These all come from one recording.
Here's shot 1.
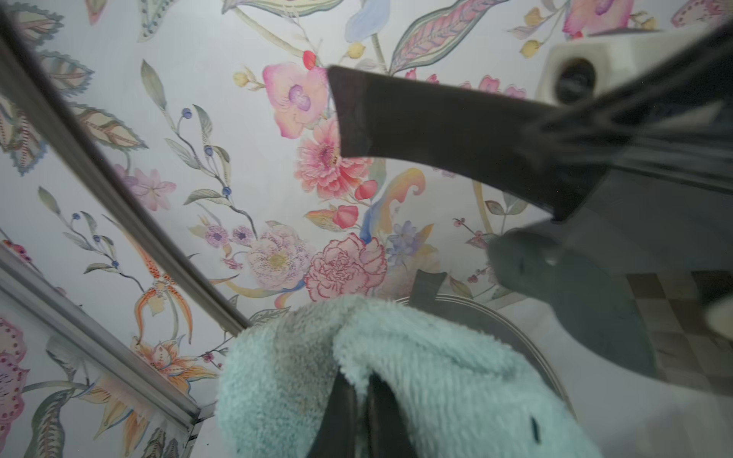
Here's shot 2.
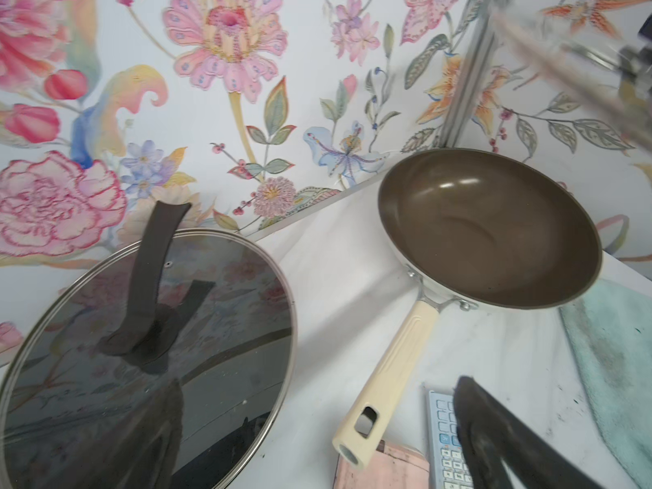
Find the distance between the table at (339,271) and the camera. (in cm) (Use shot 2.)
The table at (339,271) has a depth from the camera of 46.2 cm.

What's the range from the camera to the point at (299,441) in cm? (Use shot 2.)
Looking through the camera, the point at (299,441) is about 32.3 cm away.

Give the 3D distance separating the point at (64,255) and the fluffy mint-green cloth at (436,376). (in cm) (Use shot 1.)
A straight line from the point at (64,255) to the fluffy mint-green cloth at (436,376) would be 57.6 cm long.

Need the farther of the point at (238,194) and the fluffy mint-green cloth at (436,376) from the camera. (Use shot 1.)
Of the point at (238,194) and the fluffy mint-green cloth at (436,376), the camera is farther from the point at (238,194).

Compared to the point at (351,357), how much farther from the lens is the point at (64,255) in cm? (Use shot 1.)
The camera's distance to the point at (64,255) is greater than its distance to the point at (351,357) by 31.4 cm.

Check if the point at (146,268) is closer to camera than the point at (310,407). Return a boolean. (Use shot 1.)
False

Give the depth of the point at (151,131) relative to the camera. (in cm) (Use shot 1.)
The estimated depth of the point at (151,131) from the camera is 33.6 cm.

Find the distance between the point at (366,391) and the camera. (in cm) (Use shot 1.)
The camera is separated from the point at (366,391) by 7.4 cm.

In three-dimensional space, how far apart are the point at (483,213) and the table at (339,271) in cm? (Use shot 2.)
The Euclidean distance from the point at (483,213) to the table at (339,271) measures 28.1 cm.

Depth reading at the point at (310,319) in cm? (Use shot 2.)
The depth of the point at (310,319) is 41.4 cm.

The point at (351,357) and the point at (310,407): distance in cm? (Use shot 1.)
The straight-line distance between the point at (351,357) and the point at (310,407) is 2.4 cm.

